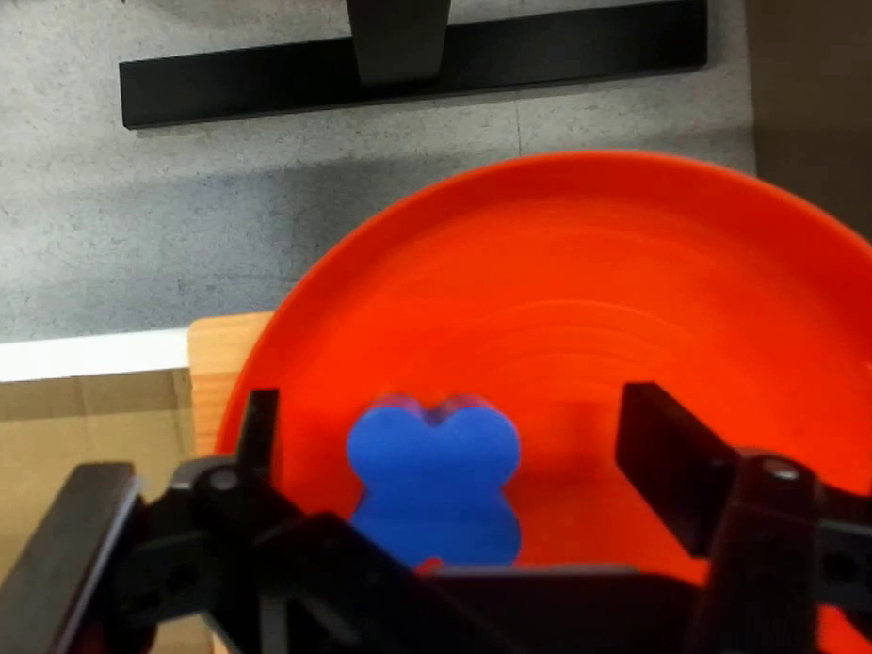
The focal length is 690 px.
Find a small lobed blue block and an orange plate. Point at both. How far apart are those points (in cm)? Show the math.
Small lobed blue block: at (433, 457), depth ~ 17.4 cm
Orange plate: at (575, 274), depth ~ 18.6 cm
Gap across the image ~ 6.2 cm
Depth gap = 18.6 - 17.4 = 1.2 cm
Total distance = sqrt(gap across the image**2 + depth gap**2) = sqrt(6.2**2 + 1.2**2) = 6.3 cm
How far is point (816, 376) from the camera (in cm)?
17.8
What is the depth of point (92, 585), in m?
0.089
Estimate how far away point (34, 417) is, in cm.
30.4
